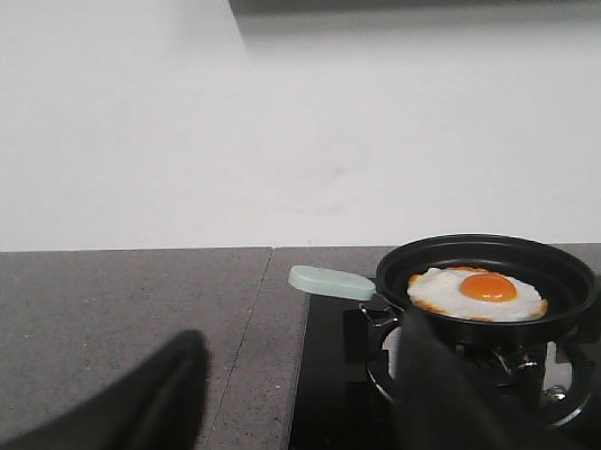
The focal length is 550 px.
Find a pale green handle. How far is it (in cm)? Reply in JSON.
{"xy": [332, 282], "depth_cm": 39.3}
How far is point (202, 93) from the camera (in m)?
0.666
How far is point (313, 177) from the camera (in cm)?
70.3
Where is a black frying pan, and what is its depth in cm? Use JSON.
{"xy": [570, 278], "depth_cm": 45.7}
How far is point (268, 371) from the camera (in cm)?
48.6
